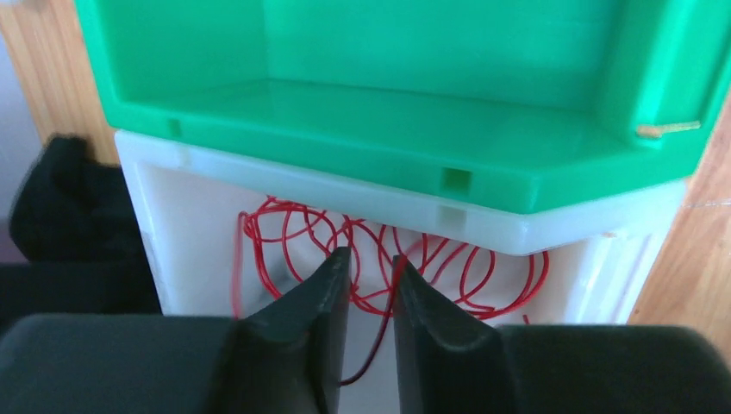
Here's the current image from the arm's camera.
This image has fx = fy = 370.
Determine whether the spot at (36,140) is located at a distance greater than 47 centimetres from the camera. Nope
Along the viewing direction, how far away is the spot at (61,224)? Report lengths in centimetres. 26.3 centimetres from the camera.
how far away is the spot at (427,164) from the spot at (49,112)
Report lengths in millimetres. Approximately 338 millimetres.
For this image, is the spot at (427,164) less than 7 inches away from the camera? Yep
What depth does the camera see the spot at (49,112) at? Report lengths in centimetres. That's 28.6 centimetres.
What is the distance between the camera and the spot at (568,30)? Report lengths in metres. It's 0.126 metres away.
